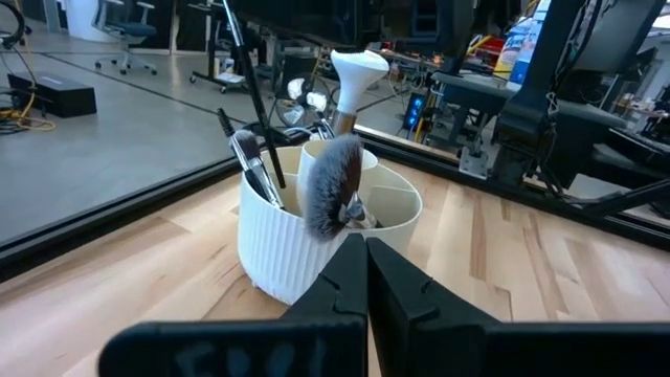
I wonder if the spot at pixel (50, 93) is further away from the camera than the spot at pixel (63, 265).
yes
Guess how far the spot at pixel (499, 241) is from the lens. I need it in metres.
0.44 m
which is deeper the spot at pixel (140, 159) or the spot at pixel (124, 68)
the spot at pixel (124, 68)
need distance the spot at pixel (499, 241) to the spot at pixel (50, 93)
I need it in metres.
3.23 m
Depth reading at the spot at pixel (87, 63)? I need it in metres.
3.83 m
